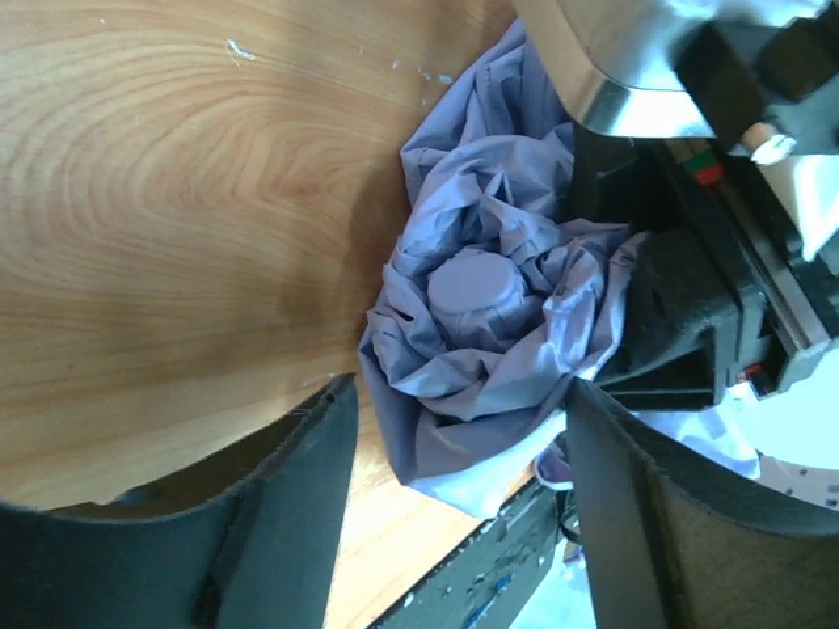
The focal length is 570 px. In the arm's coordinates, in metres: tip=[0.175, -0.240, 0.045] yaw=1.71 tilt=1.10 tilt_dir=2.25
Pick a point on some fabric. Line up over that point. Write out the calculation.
Fabric: pixel (496, 313)
Where the gripper would land: (374, 359)
Offset right in the image ~ 0.004 m
Offset up in the image ~ 0.022 m
Image right, in the arm's axes = (cos(yaw), sin(yaw)) = (cos(1.71), sin(1.71)) = (-0.139, 0.990)
Image up, in the arm's axes = (-sin(yaw), cos(yaw)) = (-0.990, -0.139)
Move = offset right * image right + offset up * image up = 0.004 * (-0.139, 0.990) + 0.022 * (-0.990, -0.139) = (-0.022, 0.001) m
Goal = tip + move = (0.175, -0.240) + (-0.022, 0.001) = (0.153, -0.239) m
Length of the move = sqrt((-0.022)**2 + 0.001**2) = 0.022 m
Lined up already (within 0.02 m)? 0.022 >= 0.02, so no
